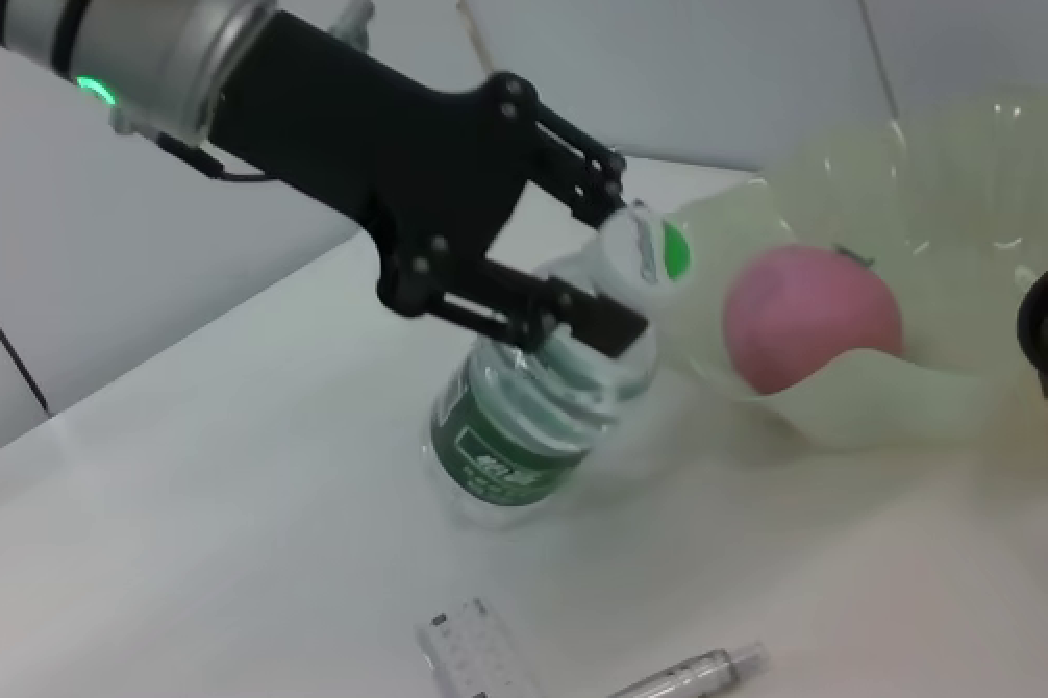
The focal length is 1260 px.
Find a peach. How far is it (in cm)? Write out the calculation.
Location: (813, 313)
Opposite edges: (724, 336), (886, 287)
Span in the image = √((886 - 724)² + (336 - 287)²) = 169 px
Physical span ≈ 6.2 cm
Depth = focal length · physical span / span in the image = 1260 · 6.2 / 169 = 46.2 cm
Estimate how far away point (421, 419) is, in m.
0.630
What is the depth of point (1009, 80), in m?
0.546
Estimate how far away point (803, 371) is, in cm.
47.2
